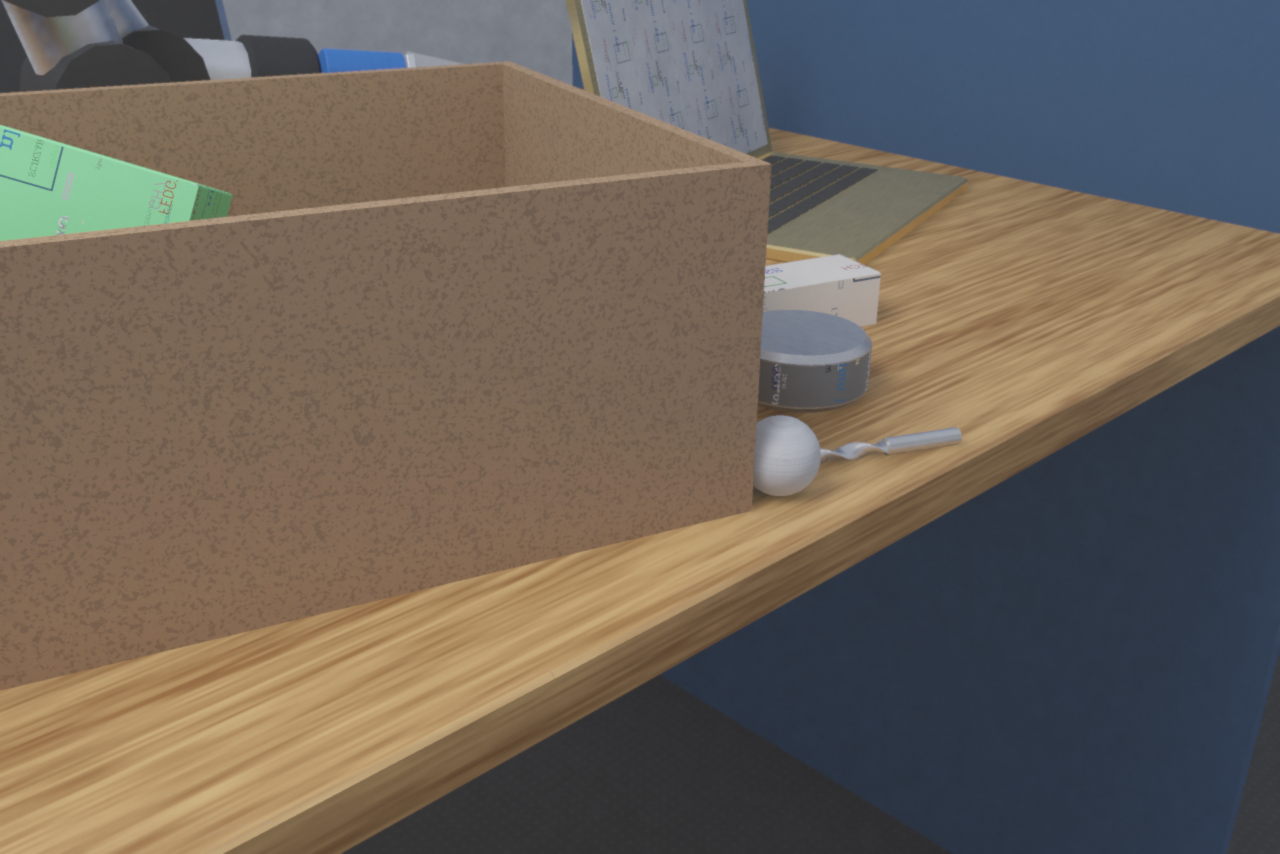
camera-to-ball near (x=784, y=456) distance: 0.63 metres.
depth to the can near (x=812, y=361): 0.73 metres.
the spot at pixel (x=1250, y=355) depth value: 1.15 metres.
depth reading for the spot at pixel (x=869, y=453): 0.69 metres.
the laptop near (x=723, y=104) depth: 1.22 metres.
